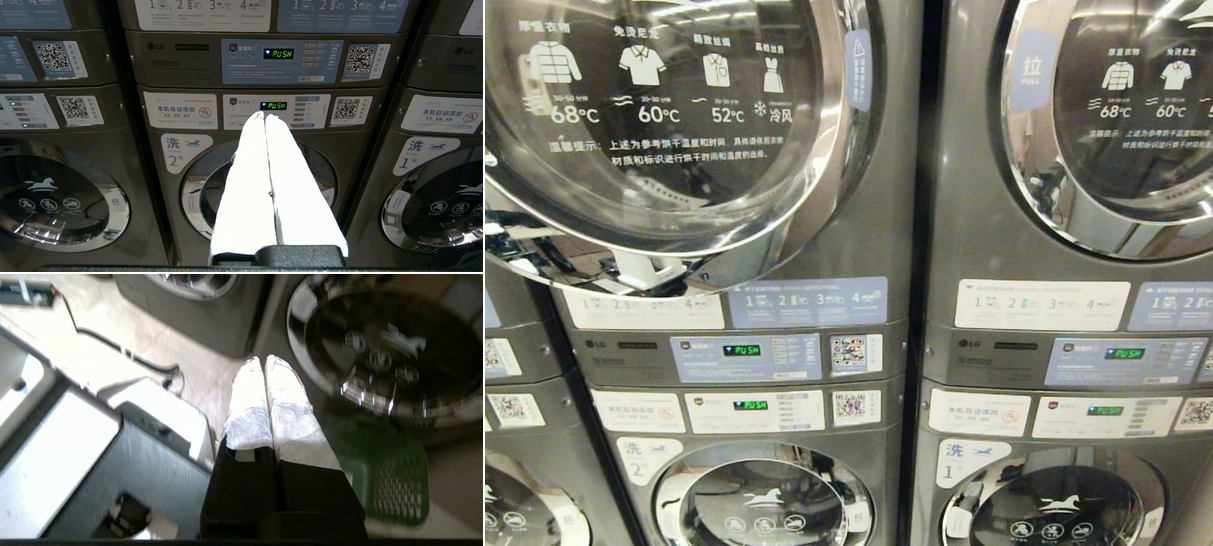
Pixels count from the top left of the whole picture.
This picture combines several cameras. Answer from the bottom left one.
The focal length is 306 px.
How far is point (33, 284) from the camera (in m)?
1.30
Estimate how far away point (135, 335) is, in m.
1.32
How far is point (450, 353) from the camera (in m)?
0.64
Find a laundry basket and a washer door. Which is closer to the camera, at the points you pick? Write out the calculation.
Laundry basket: at (382, 471), depth ≈ 112.9 cm
Washer door: at (389, 354), depth ≈ 73.2 cm
Depths: 73.2 < 112.9
Answer: washer door
